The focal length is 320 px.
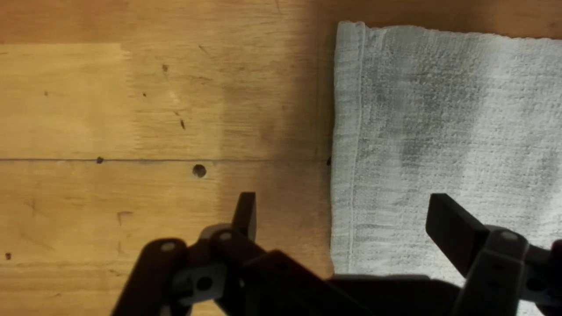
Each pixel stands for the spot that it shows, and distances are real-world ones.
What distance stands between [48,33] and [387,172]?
234mm

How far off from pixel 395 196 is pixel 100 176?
205 mm

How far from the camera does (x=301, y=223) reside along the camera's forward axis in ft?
0.754

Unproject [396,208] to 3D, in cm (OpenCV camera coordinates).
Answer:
(7.8, 3.3, 22.2)

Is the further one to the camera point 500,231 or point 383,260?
point 383,260

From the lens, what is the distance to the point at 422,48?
7.68 inches

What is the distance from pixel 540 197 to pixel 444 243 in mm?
122

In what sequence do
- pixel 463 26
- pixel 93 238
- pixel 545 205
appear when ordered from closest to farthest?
pixel 463 26
pixel 545 205
pixel 93 238

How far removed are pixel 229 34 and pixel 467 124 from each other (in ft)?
0.526

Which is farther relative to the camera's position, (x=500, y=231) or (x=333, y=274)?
(x=333, y=274)

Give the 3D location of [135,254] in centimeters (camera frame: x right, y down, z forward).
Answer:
(-11.0, 7.1, 24.1)

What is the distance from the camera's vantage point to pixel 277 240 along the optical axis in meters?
0.234

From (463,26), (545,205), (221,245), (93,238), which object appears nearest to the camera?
(221,245)

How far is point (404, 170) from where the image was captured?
0.706 ft

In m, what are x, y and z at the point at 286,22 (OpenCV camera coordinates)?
(0.002, -0.083, 0.195)

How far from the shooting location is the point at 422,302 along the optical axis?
3.39 inches

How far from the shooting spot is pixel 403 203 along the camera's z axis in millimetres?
221

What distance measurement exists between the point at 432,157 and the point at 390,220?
0.168ft

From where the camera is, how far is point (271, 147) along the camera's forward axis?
21.6 centimetres

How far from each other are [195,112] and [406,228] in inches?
6.51

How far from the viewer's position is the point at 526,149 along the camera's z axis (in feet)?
0.682

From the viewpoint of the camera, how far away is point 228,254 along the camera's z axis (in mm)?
105

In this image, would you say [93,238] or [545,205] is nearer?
[545,205]
